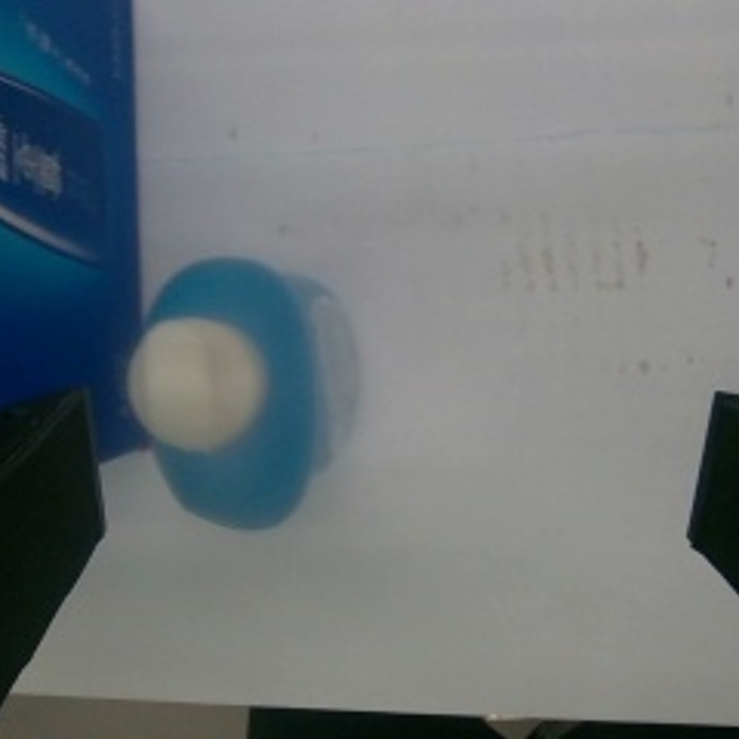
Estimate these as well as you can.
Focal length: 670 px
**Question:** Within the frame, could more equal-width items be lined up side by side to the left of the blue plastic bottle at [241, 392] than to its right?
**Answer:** No

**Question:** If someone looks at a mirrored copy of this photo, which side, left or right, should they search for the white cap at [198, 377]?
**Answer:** Right

